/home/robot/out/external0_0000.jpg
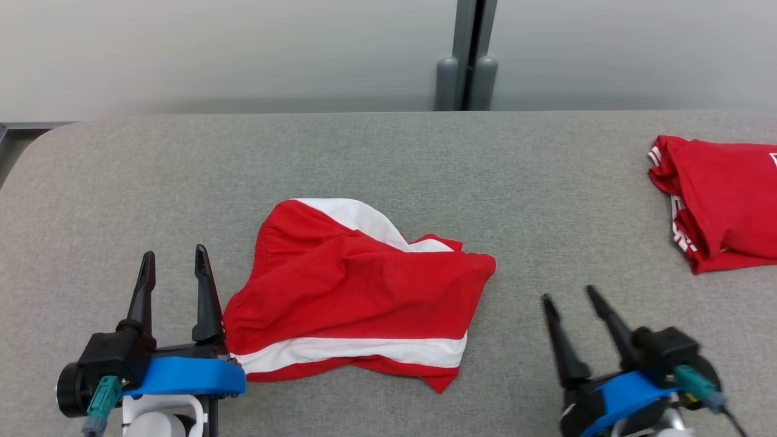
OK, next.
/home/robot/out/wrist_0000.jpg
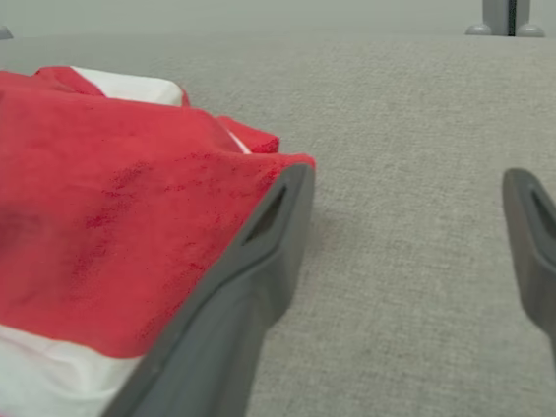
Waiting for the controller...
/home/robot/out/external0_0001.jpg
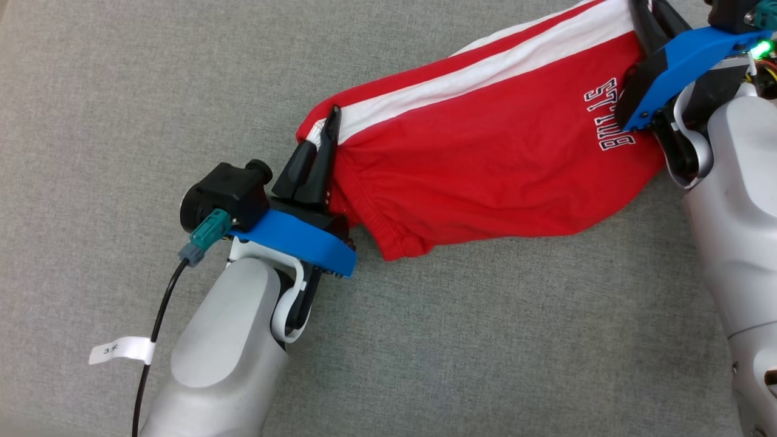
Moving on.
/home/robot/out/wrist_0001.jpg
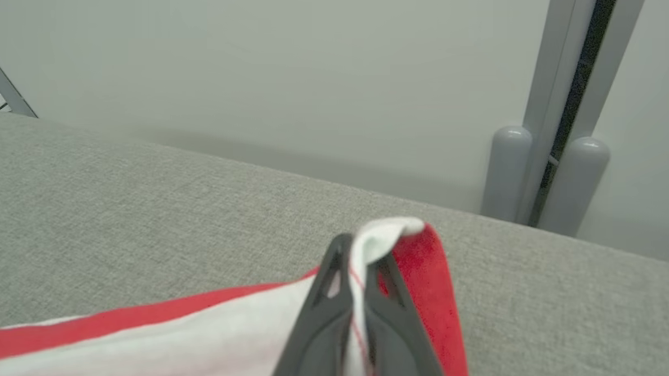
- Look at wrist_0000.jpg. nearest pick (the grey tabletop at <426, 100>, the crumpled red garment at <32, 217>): the crumpled red garment
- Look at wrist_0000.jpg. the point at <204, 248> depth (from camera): 17.9 centimeters
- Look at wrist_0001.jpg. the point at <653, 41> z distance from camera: 25.6 centimeters
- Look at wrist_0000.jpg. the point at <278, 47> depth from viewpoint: 40.9 centimeters
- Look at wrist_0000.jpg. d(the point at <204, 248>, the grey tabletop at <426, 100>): 17.5 centimeters
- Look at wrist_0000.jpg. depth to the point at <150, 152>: 18.4 centimeters
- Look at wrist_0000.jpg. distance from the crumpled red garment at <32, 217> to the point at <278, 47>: 26.7 centimeters
